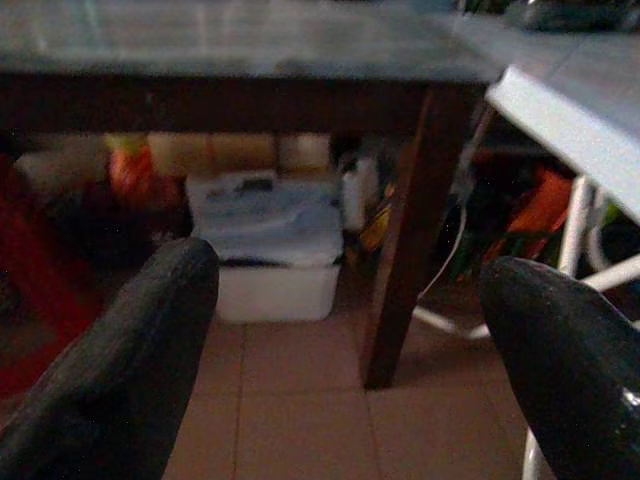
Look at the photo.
> I'd like to know which is nearer the camera: the surface at (623, 334) or the surface at (393, 122).
[1] the surface at (393, 122) [2] the surface at (623, 334)
[2] the surface at (623, 334)
> Which has the larger depth value, the surface at (498, 338) or the surface at (244, 261)?
[1] the surface at (498, 338) [2] the surface at (244, 261)
[2] the surface at (244, 261)
> Depth estimate for the surface at (129, 147), please.
[1] 230 millimetres [2] 900 millimetres [3] 1781 millimetres [4] 455 millimetres
[2] 900 millimetres
> Which sits further from the lens, the surface at (387, 393) or the surface at (415, 66)?
[1] the surface at (387, 393) [2] the surface at (415, 66)
[1] the surface at (387, 393)
